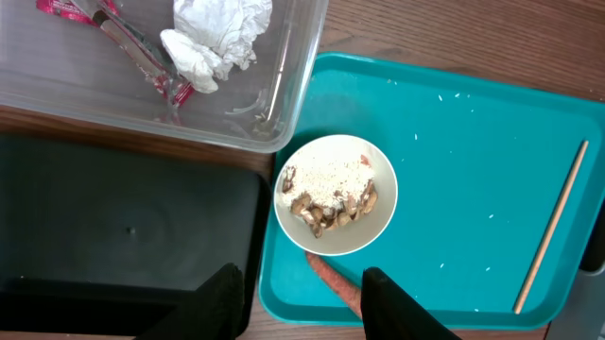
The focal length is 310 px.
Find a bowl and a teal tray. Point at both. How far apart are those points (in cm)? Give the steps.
Bowl: pixel (341, 241), depth ~ 31.7 cm
Teal tray: pixel (477, 138), depth ~ 34.9 cm
Offset in the image plane ~ 19.4 cm
Depth offset = 34.9 - 31.7 = 3.2 cm
Distance = sqrt(offset in the image plane**2 + depth offset**2) = sqrt(19.4**2 + 3.2**2) = 19.7 cm
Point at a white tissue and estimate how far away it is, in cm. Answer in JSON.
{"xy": [219, 25], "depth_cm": 25.0}
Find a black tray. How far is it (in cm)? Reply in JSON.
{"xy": [125, 223], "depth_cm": 31.0}
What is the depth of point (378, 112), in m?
0.325
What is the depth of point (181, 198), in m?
0.313
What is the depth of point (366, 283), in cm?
9.1
